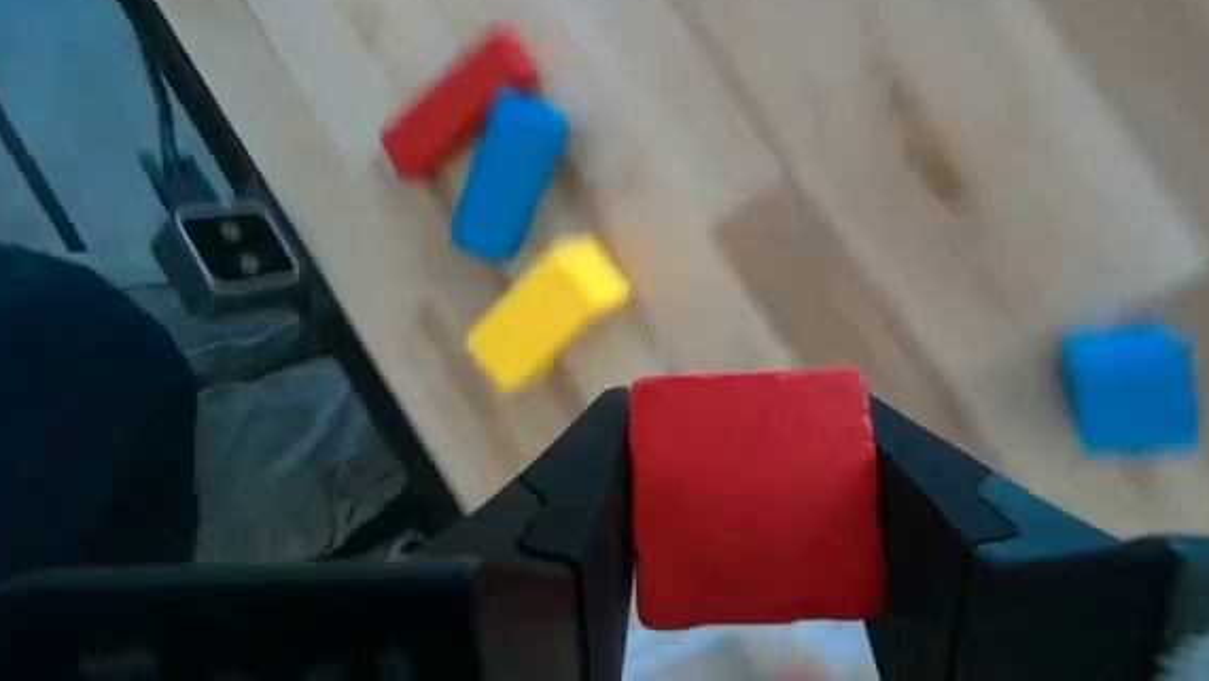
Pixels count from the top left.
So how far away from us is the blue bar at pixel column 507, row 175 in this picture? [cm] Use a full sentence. The blue bar at pixel column 507, row 175 is at a depth of 27 centimetres.
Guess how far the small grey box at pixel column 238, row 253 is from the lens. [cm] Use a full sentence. The camera sees the small grey box at pixel column 238, row 253 at a depth of 31 centimetres.
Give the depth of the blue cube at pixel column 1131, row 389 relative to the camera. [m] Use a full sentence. The z-distance from the camera to the blue cube at pixel column 1131, row 389 is 0.20 metres.
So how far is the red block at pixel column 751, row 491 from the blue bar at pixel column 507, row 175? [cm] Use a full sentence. The distance from the red block at pixel column 751, row 491 to the blue bar at pixel column 507, row 175 is 21 centimetres.
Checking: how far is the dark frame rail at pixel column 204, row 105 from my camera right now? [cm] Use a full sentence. Relative to the camera, the dark frame rail at pixel column 204, row 105 sits at a depth of 35 centimetres.
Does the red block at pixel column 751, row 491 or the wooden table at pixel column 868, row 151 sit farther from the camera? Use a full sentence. Of the pair the red block at pixel column 751, row 491 and the wooden table at pixel column 868, row 151, the one farther out is the wooden table.
